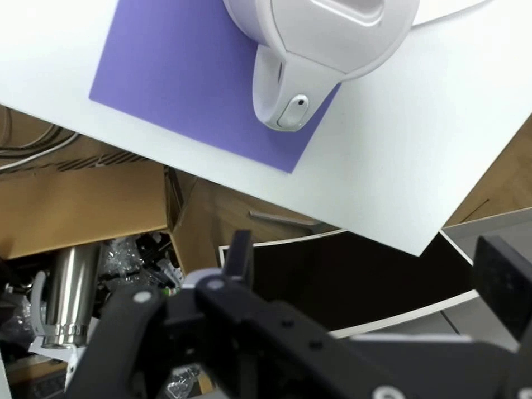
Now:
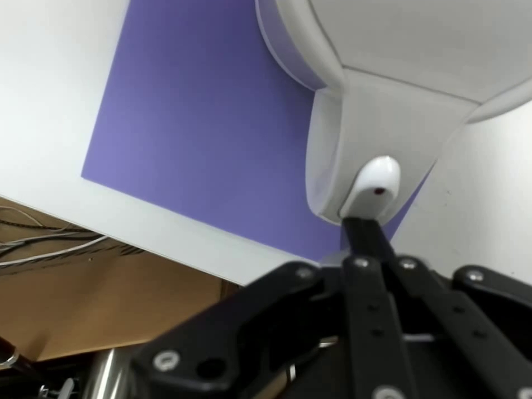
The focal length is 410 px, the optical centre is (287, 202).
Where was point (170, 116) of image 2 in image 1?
[154, 55]
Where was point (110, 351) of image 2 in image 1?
[71, 249]
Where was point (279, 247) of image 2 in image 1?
[229, 149]
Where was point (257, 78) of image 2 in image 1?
[217, 30]
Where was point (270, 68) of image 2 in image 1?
[225, 23]
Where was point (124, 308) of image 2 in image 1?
[79, 214]
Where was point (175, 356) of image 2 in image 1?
on the gripper
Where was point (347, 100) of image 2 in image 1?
[287, 65]
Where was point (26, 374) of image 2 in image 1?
[0, 270]
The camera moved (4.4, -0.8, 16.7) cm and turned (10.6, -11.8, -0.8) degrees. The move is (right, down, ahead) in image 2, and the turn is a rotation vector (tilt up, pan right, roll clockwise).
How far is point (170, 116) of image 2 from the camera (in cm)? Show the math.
In image 1: (154, 55)
Lens distortion: small
With the camera's turn undone = (154, 55) rotated by (-10.6, 11.8, 0.8) degrees = (248, 139)
Parallax in x = 248 - 170 = 78 px
Pixels from centre = 248 - 287 = -39 px
Depth = (focal length · move right - pixels from centre · move ahead) / parallax = (410 · 4.4 - (-39) · 16.7) / 78 = (1804 - (-651.3)) / 78 = 2455.3 / 78 = 31.5 cm
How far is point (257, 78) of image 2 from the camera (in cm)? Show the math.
In image 1: (217, 30)
Lens distortion: small
With the camera's turn undone = (217, 30) rotated by (-10.6, 11.8, 0.8) degrees = (306, 115)
Parallax in x = 306 - 257 = 49 px
Pixels from centre = 306 - 287 = 19 px
Depth = (focal length · move right - pixels from centre · move ahead) / parallax = (410 · 4.4 - 19 · 16.7) / 49 = (1804 - 317.3) / 49 = 1486.7 / 49 = 30.3 cm
